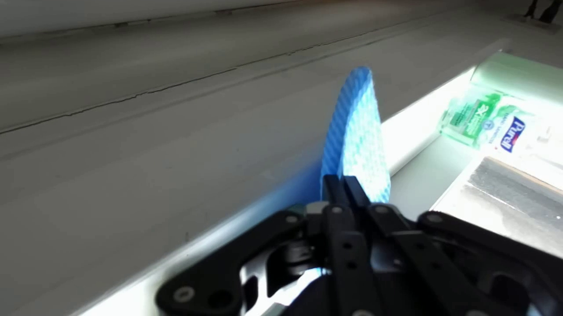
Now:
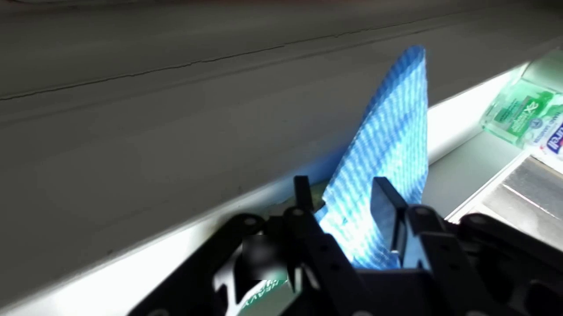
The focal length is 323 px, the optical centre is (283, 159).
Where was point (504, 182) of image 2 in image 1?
[467, 183]
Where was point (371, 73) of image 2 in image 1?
[326, 90]
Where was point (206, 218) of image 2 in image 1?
[149, 273]
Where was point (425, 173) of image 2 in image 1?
[388, 186]
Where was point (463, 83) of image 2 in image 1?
[416, 92]
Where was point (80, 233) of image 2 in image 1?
out of view
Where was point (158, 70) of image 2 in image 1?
[99, 105]
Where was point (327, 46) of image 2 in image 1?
[281, 65]
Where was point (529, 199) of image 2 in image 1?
[492, 195]
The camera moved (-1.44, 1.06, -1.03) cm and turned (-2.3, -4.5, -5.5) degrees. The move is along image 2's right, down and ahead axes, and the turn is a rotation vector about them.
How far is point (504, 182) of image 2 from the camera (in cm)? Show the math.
Match in image 1: (467, 183)
Lens distortion: small
Corrected for the turn = (467, 183) rotated by (2.3, 4.5, 5.5) degrees = (499, 190)
Shift in y = 190 - 182 = 8 px, too small to triangulate
Estimated depth ≈ 51.4 cm
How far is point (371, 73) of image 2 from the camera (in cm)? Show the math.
Match in image 1: (326, 90)
Lens distortion: small
Corrected for the turn = (326, 90) rotated by (2.3, 4.5, 5.5) degrees = (360, 81)
Shift in x = 360 - 371 = -11 px
Pixels from centre = 360 - 283 = 77 px
Depth = (focal length * move right - pixels from centre * move ahead) / shift = (323 * (-1.44) - 77 * (-1.03)) / (-11) = (-465.12 - (-79.31)) / (-11) = -385.81 / (-11) = 35.1 cm
